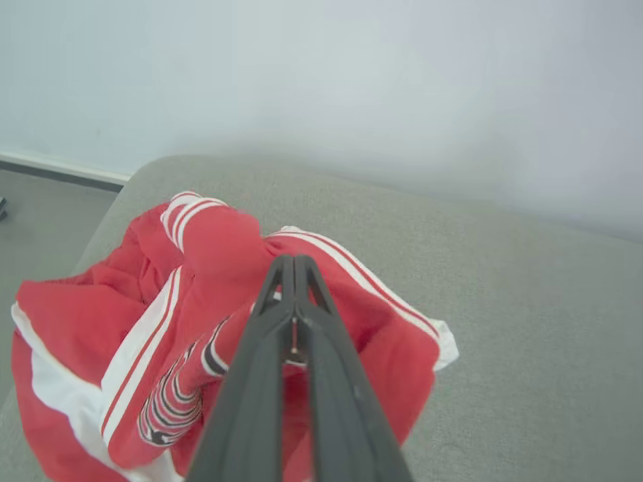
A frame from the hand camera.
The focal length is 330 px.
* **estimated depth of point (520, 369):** 32.1 centimeters.
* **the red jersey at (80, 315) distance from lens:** 22.2 centimeters.
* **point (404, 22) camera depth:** 40.6 centimeters.
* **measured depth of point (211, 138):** 55.0 centimeters.
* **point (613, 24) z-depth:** 39.8 centimeters.
